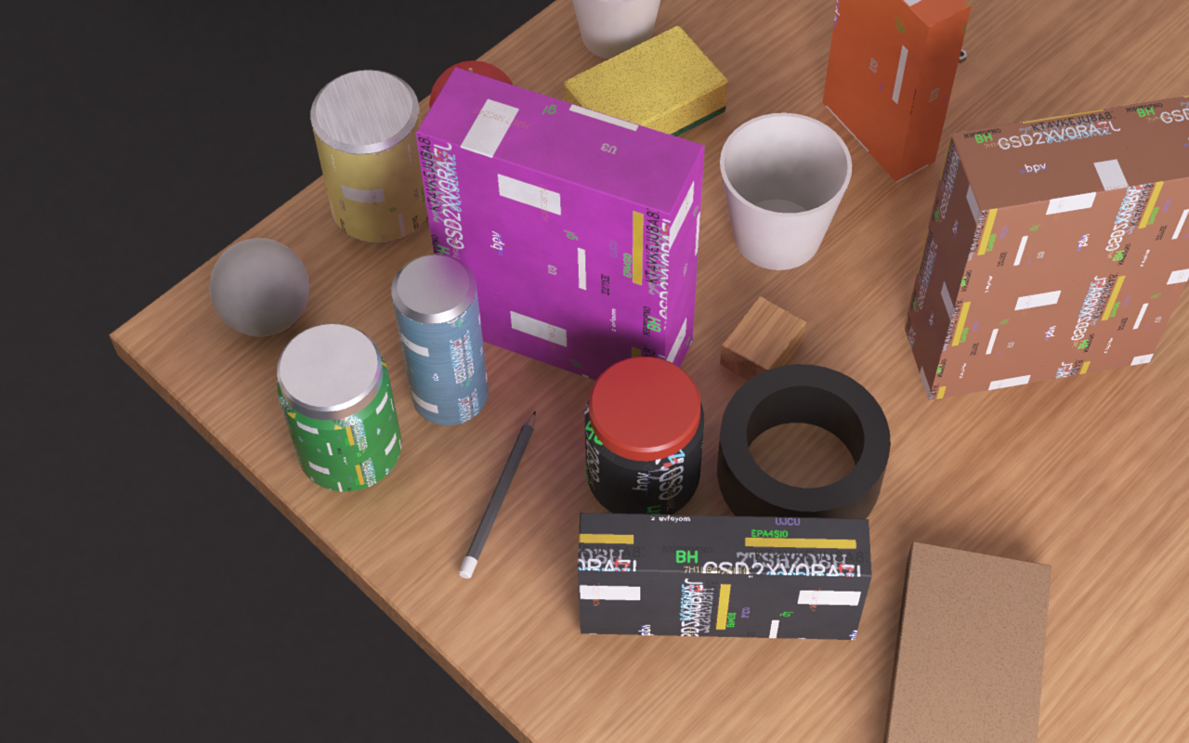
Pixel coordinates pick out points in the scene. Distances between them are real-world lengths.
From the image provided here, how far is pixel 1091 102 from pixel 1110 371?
0.787 feet

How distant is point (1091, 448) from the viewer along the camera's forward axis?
1.228 meters

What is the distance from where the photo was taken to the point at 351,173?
125.3cm

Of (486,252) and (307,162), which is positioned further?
(307,162)

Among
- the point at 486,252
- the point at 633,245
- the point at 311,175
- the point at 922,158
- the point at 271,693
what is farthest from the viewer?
the point at 311,175

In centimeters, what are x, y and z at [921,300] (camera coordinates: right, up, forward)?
(21.9, 4.7, 122.3)

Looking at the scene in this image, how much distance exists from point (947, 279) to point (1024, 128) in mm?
110

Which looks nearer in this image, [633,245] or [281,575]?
[633,245]

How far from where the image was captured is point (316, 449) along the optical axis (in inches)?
45.90

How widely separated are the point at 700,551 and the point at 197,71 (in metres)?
1.514

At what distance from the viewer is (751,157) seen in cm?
129.8

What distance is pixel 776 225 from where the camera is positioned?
4.083 ft

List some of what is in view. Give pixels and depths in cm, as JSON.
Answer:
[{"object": "box", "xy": [1052, 248], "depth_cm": 111.5}]

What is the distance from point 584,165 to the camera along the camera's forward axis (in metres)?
1.086

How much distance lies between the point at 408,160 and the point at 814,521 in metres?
0.387

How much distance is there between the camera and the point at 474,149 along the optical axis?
3.588 feet

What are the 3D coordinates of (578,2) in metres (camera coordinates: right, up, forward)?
(-0.012, 0.275, 1.366)

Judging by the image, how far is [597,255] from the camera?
3.715ft
